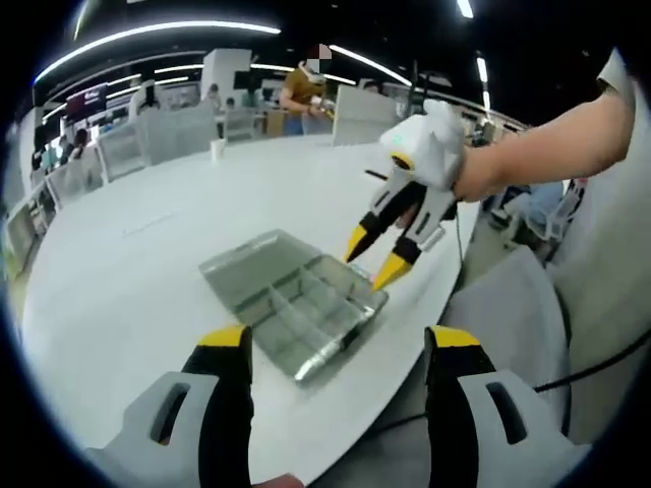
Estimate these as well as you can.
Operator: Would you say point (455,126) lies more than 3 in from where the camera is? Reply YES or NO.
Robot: YES
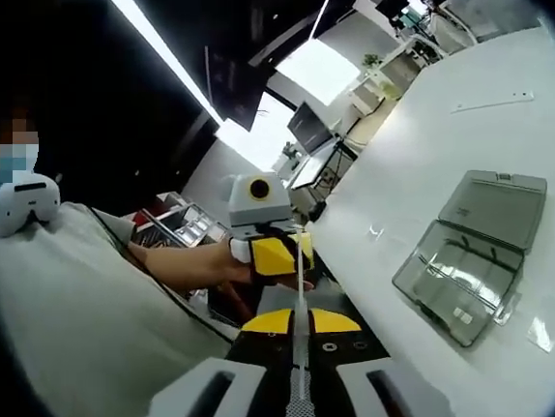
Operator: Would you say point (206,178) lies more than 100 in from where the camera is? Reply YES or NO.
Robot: YES
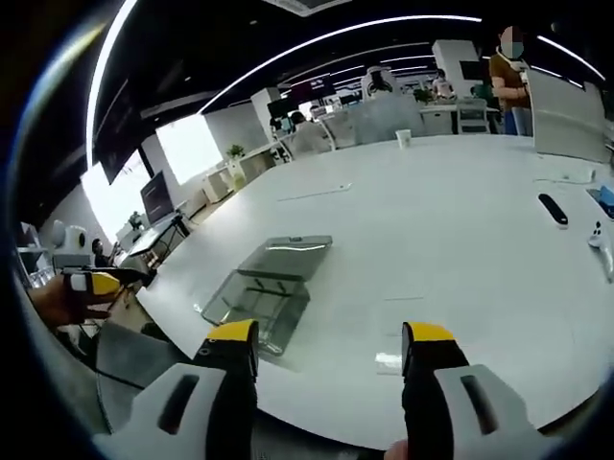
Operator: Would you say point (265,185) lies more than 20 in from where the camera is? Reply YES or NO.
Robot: YES
